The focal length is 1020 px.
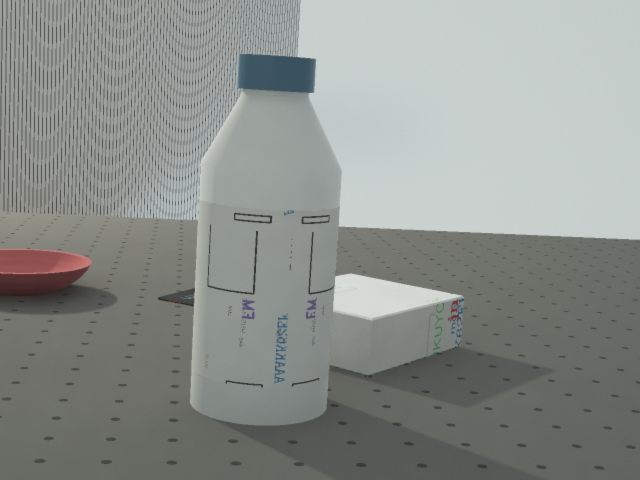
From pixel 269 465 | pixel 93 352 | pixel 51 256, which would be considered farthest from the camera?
pixel 51 256

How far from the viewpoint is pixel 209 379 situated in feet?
1.284

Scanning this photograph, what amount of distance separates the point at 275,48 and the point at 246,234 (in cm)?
554.3

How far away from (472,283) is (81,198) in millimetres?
4310

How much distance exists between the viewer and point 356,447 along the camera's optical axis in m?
0.370

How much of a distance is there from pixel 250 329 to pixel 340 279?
169mm

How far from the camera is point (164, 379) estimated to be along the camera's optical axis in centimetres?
43.8

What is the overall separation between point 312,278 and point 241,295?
2.8cm

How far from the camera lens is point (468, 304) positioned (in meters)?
0.634

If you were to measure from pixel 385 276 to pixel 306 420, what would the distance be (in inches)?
12.74

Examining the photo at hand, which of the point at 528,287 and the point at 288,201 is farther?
the point at 528,287

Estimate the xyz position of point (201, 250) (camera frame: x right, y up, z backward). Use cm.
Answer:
(-4.6, -0.4, -39.2)

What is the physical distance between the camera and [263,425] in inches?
15.24

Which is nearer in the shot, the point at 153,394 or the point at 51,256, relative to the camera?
the point at 153,394

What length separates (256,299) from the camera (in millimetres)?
379

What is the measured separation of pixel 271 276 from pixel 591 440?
0.140 m

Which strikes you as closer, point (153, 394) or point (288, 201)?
point (288, 201)

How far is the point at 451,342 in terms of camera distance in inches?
20.39

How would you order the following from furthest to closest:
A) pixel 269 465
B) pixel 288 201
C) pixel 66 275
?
1. pixel 66 275
2. pixel 288 201
3. pixel 269 465

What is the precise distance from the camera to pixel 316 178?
0.379 metres

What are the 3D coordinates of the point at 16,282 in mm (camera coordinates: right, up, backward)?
(-167, -23, -560)

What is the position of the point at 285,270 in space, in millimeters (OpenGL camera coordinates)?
(-13, -11, -379)

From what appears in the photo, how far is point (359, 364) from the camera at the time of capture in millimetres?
463
